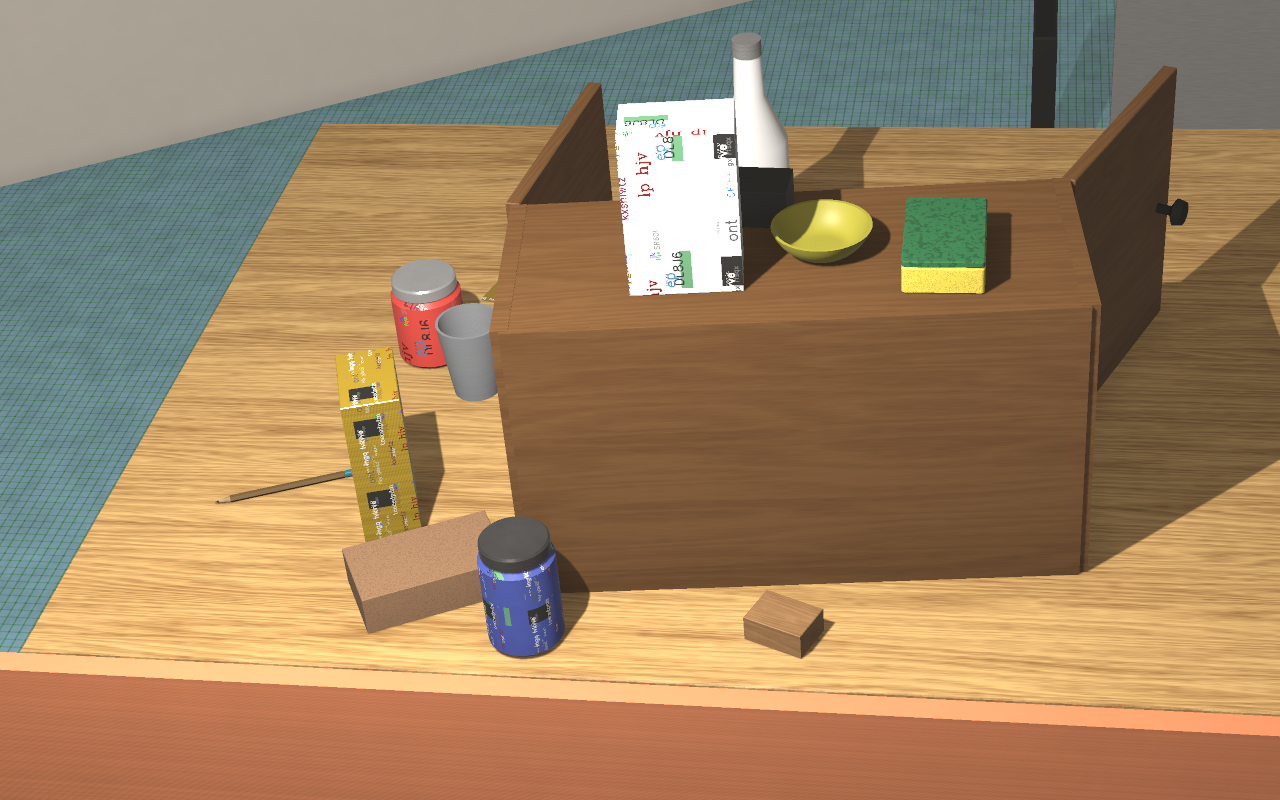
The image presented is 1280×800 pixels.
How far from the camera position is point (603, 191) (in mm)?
2254

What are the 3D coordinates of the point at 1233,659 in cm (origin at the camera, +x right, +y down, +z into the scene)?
(50.6, 22.1, 186.3)

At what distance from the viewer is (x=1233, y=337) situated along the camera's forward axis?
225.6 centimetres

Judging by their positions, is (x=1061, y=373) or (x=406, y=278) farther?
(x=406, y=278)

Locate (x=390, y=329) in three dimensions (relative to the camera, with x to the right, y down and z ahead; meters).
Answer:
(-0.273, -0.077, 2.393)

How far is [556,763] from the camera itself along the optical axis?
1.659m

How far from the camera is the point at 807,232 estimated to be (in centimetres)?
192.8

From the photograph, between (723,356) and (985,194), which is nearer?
(723,356)

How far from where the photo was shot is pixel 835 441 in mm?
1893

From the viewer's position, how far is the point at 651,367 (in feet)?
6.088

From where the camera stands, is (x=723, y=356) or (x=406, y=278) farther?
(x=406, y=278)

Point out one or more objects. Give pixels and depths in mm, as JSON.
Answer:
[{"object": "sponge", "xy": [944, 246], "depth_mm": 1840}, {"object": "cup", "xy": [468, 350], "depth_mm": 2221}]

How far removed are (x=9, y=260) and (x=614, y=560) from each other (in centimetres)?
269.7

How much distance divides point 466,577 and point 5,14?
283.9 cm

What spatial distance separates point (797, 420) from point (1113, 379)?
47.7 cm

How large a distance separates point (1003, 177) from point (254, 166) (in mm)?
2383

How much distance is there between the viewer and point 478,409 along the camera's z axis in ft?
7.398

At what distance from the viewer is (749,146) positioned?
226.5 centimetres
